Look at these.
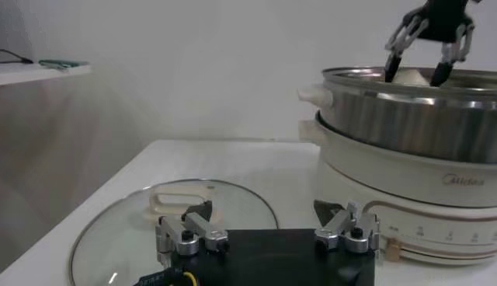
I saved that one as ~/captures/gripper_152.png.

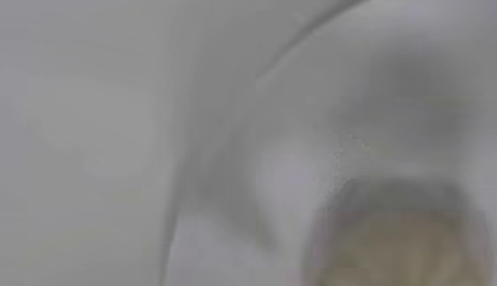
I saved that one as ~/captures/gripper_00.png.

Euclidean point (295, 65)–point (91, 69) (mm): 91
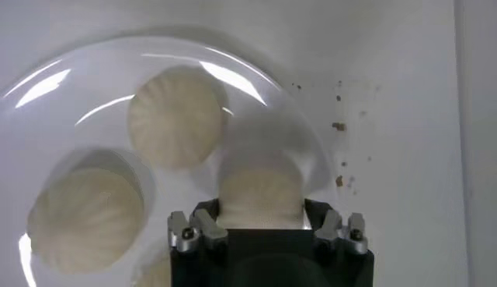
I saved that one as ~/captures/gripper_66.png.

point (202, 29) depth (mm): 245
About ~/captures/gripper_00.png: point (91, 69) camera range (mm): 286
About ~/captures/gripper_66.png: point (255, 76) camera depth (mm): 229
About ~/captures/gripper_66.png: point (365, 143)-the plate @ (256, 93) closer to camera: plate @ (256, 93)
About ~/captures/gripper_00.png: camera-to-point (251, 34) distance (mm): 277
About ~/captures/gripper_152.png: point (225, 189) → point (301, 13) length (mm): 450
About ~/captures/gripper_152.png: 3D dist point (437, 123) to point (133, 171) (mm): 542
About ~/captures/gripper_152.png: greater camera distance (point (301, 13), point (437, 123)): point (301, 13)
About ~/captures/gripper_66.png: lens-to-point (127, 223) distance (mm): 238
